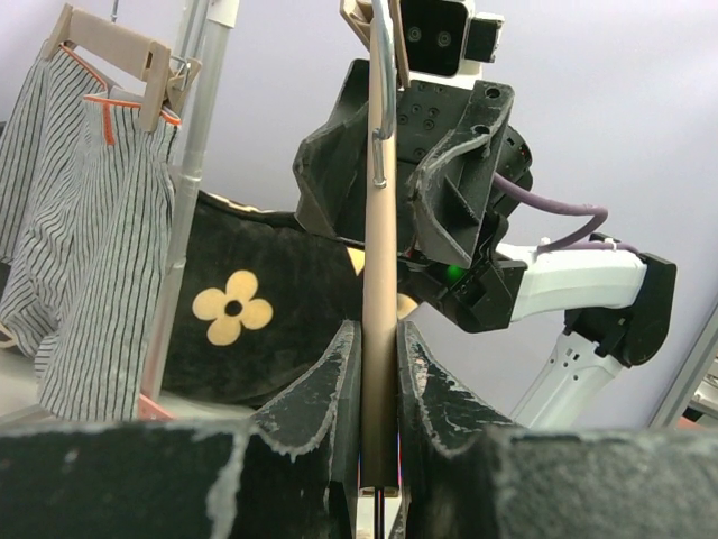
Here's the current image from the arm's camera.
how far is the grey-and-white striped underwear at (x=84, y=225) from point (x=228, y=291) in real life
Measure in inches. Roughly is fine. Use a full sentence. The straight-line distance between point (x=228, y=291) and the grey-and-white striped underwear at (x=84, y=225) is 10 inches.
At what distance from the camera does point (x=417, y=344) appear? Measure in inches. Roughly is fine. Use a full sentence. From where the picture was taken, point (x=417, y=344) is about 5 inches away.
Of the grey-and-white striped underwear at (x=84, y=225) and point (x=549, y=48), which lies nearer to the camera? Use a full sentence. Depth-wise, of the grey-and-white striped underwear at (x=84, y=225) and point (x=549, y=48), the nearer is the grey-and-white striped underwear at (x=84, y=225).
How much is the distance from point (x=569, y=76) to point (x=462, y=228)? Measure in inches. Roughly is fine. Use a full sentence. The actual distance between point (x=569, y=76) and point (x=462, y=228) is close to 25 inches.
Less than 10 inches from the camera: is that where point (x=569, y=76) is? no
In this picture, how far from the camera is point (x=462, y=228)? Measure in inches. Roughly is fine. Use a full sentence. In camera coordinates, point (x=462, y=228) has a depth of 9 inches.
